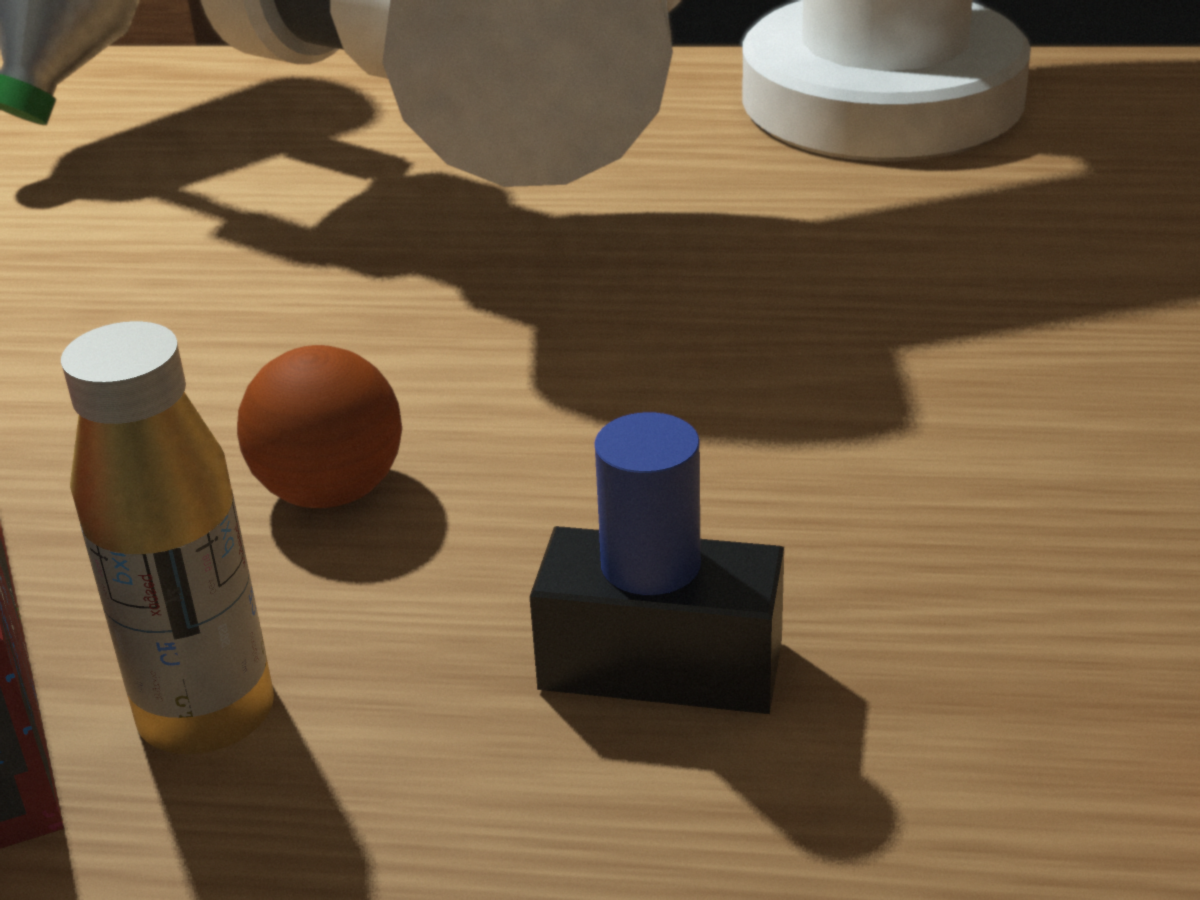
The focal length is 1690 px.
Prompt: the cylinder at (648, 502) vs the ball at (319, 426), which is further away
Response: The ball

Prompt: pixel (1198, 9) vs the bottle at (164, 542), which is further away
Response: Pixel (1198, 9)

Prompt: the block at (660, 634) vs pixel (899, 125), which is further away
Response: Pixel (899, 125)

